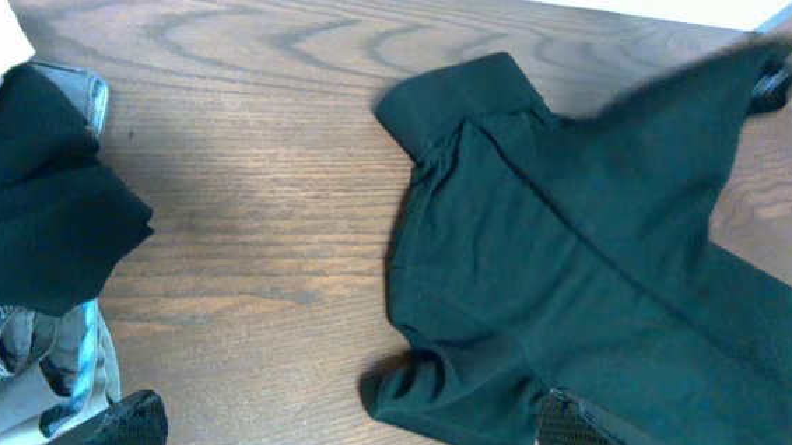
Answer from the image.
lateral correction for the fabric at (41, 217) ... left
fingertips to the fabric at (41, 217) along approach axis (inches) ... 5.3
